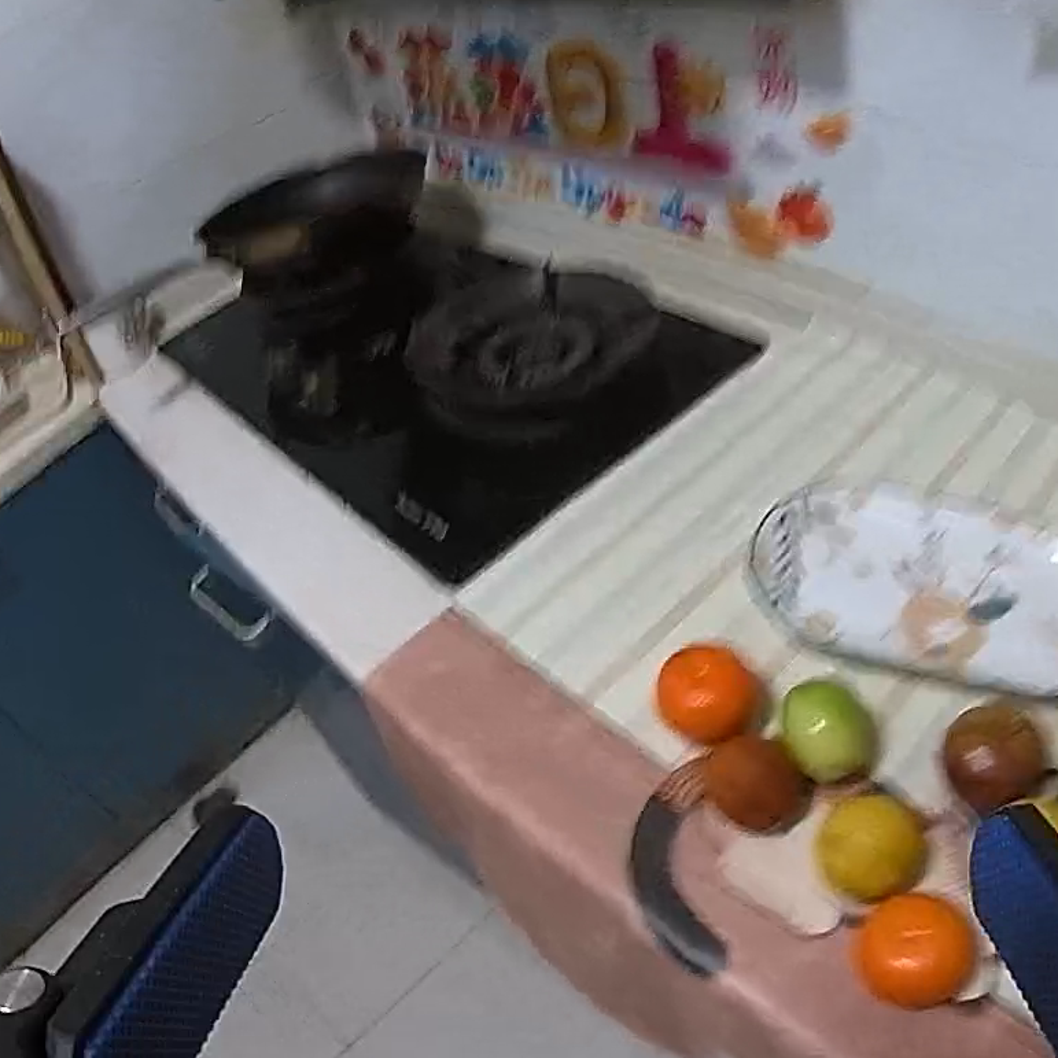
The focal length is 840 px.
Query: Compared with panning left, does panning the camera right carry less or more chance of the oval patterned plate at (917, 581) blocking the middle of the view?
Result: more
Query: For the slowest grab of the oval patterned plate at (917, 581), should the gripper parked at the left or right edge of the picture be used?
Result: left
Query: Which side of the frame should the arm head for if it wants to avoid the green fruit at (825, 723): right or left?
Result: left
